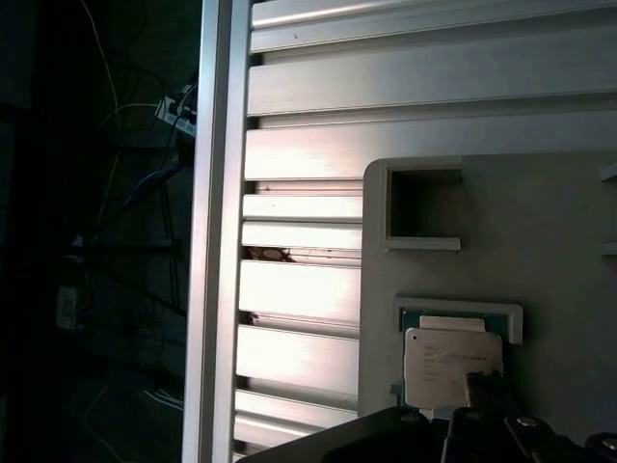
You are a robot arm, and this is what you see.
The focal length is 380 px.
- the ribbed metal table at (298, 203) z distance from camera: 8.3 in
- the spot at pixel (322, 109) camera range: 8.0 in
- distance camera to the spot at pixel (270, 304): 8.3 in
